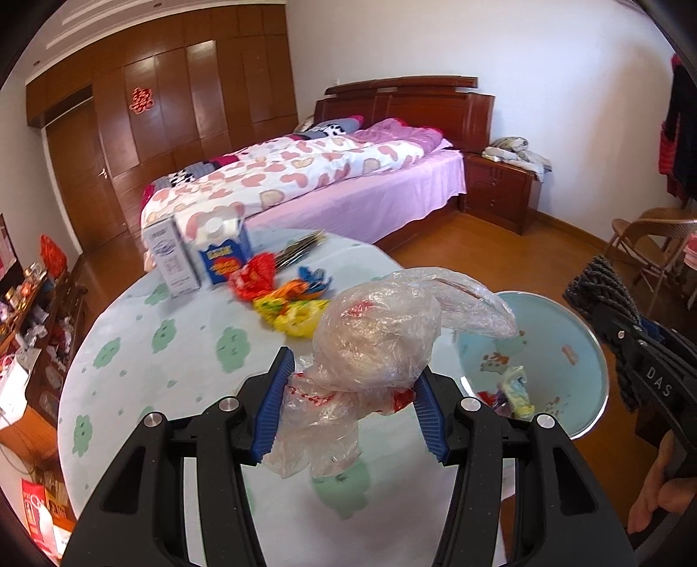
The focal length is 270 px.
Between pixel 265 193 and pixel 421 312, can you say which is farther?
pixel 265 193

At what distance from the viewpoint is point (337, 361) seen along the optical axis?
0.102 metres

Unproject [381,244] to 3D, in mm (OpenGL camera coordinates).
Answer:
(175, 230, -1430)

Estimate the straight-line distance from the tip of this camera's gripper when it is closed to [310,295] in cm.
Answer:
21.0

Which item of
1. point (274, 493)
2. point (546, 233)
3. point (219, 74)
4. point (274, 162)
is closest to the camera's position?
point (274, 493)

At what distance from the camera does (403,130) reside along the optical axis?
168.3 centimetres

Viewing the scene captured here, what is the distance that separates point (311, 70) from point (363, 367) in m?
3.833

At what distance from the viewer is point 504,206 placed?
5.212 feet

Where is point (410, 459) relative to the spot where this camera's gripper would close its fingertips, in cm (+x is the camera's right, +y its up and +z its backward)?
(4.8, -9.8, -4.3)

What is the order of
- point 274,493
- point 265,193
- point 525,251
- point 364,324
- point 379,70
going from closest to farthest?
1. point 364,324
2. point 274,493
3. point 265,193
4. point 525,251
5. point 379,70

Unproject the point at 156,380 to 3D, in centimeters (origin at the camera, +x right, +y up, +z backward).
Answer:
(-23.7, -11.6, -25.3)

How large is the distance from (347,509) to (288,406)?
0.118 meters

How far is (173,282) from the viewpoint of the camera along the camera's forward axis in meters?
0.371

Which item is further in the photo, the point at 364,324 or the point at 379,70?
the point at 379,70

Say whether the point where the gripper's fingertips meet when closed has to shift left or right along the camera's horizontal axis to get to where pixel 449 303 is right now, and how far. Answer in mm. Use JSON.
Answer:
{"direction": "right", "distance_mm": 58}

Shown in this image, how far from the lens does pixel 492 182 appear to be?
61.94 inches

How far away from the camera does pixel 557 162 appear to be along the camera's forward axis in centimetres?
136.8

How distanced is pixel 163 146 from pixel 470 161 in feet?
10.493

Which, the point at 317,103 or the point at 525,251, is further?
the point at 317,103

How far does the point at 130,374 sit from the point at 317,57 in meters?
3.692

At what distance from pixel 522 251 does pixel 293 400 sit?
1.771m

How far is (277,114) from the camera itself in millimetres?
3073

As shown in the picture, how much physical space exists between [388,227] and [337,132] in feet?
4.129

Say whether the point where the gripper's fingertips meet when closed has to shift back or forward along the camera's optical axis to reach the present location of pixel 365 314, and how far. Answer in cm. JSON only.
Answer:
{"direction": "back", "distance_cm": 2.3}

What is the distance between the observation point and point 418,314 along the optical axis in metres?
0.107

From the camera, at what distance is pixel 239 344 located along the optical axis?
0.973 feet

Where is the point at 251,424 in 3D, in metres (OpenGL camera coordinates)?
(-0.029, -0.041, -0.069)
